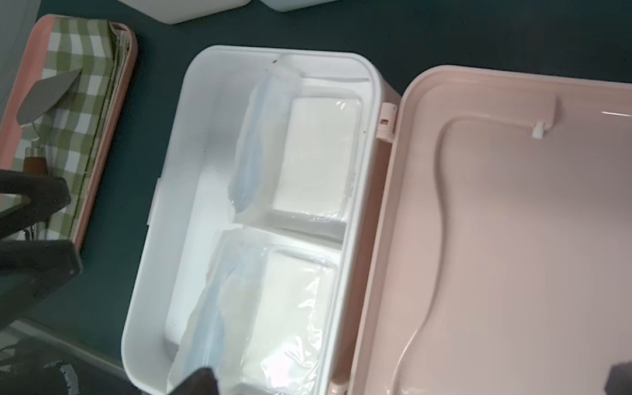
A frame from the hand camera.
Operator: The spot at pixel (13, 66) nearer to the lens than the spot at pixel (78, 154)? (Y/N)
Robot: N
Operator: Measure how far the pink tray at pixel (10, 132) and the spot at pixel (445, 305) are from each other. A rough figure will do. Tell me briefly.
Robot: The distance is about 0.67 meters.
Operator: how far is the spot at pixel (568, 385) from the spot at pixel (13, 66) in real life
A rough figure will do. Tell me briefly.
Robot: Around 0.83 meters.
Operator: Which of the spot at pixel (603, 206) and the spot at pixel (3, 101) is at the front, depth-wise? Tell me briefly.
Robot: The spot at pixel (603, 206) is the nearer one.
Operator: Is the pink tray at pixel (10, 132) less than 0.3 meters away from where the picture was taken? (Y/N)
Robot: N
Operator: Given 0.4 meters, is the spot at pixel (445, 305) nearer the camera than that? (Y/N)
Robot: Y
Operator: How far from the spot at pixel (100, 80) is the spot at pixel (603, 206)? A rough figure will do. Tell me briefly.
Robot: Close to 0.60 meters.
